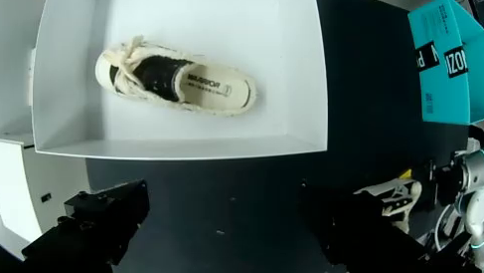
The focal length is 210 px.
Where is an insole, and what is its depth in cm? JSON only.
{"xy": [215, 88], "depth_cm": 31.6}
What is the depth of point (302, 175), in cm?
34.7
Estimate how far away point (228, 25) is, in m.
0.34
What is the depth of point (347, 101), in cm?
34.8
